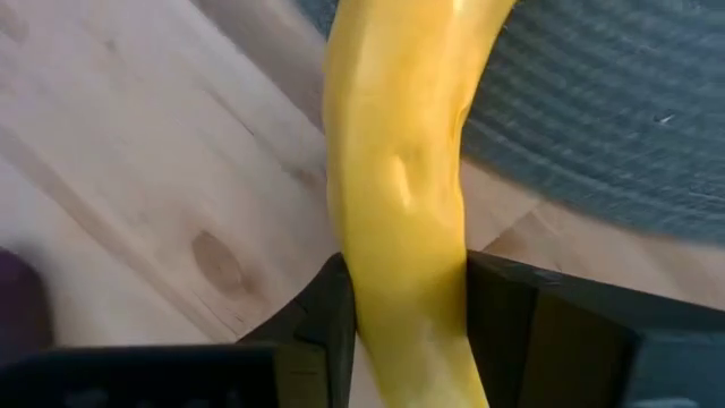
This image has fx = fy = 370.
From where this photo was taken, how far away is the point at x=315, y=303? 7.1 cm
Could you tell me how far apart the point at x=120, y=81 and the point at x=471, y=389 really are? 14.9 cm
Which is at a greater distance from the camera, the point at x=120, y=81 or the point at x=494, y=354? the point at x=120, y=81
Please give distance of the point at x=429, y=374 from the point at x=230, y=311. 8.6 cm
